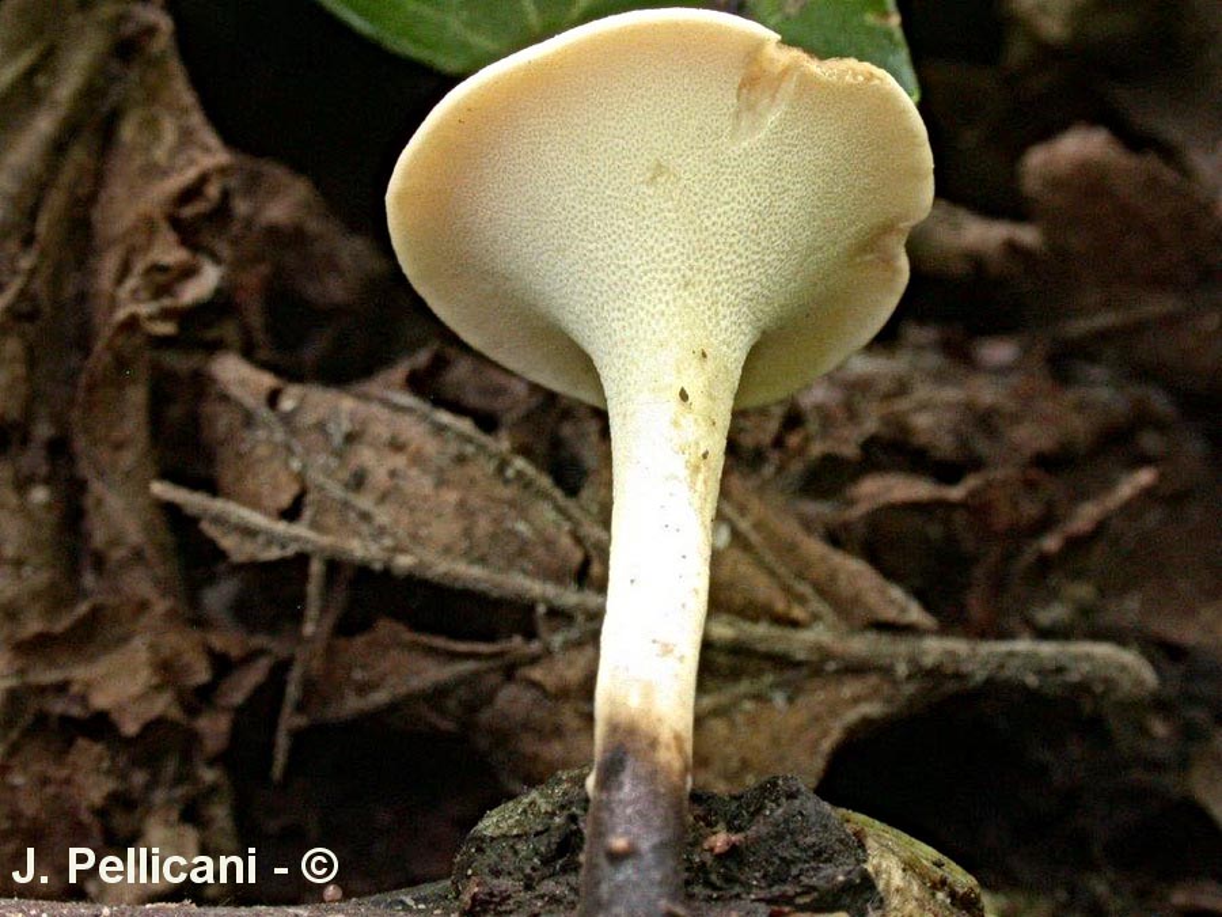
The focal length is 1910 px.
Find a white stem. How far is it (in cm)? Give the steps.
Location: (660, 542)
Edge pixels: (656, 762), (680, 347)
Size in the image = sqrt((680 - 656)**2 + (762 - 347)**2) = 416 px
True size ~ 2.8 cm
Distance = focal length * true size / size in the image = 1910 * 2.8 / 416 = 12.9 cm
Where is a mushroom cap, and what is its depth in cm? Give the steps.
Location: (664, 201)
Edge pixels: (387, 213), (929, 193)
Size in the image = sqrt((929 - 387)**2 + (213 - 193)**2) = 542 px
True size ~ 3.9 cm
Distance = focal length * true size / size in the image = 1910 * 3.9 / 542 = 13.7 cm
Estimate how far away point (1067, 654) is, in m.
0.164
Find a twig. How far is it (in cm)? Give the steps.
Location: (949, 656)
Edge pixels: (705, 636), (1157, 677)
Size in the image = sqrt((1157 - 705)**2 + (677 - 636)**2) = 454 px
True size ~ 3.8 cm
Distance = focal length * true size / size in the image = 1910 * 3.8 / 454 = 16.0 cm
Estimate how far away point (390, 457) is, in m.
0.162
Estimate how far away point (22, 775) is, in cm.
14.7
